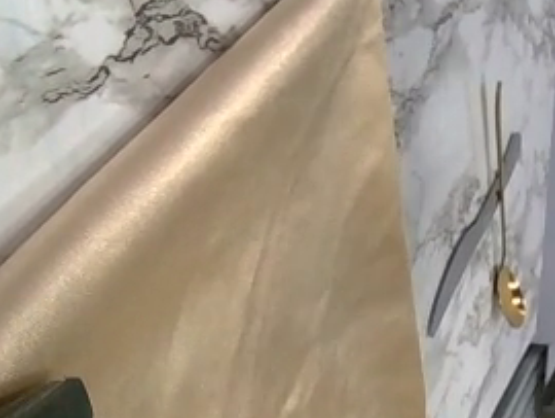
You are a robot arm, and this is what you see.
From the lens, the spot at (x=397, y=128) is about 0.356 meters away.
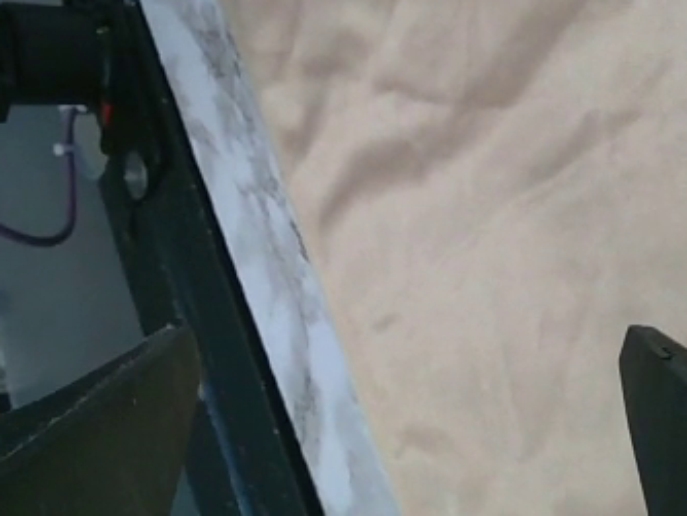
From the lens, the spot at (x=548, y=482) is about 0.278 meters away.
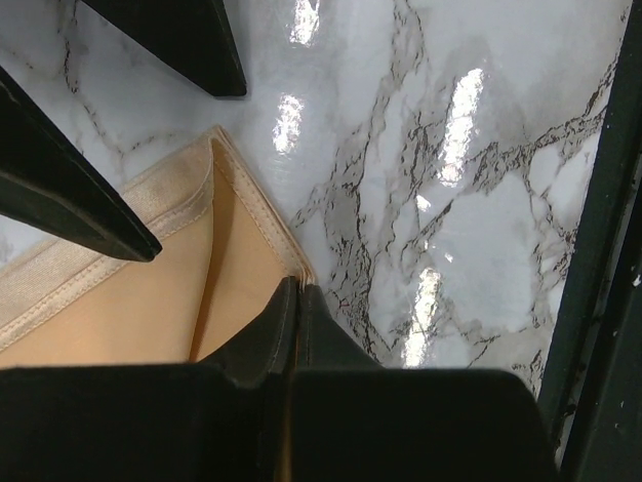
From the lens, the spot at (x=23, y=274) is about 0.159 meters away.
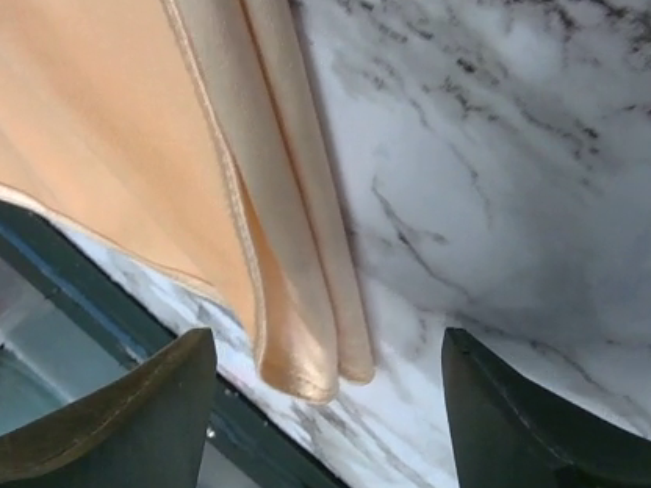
From the lens, the spot at (x=600, y=183) is about 0.096 meters away.
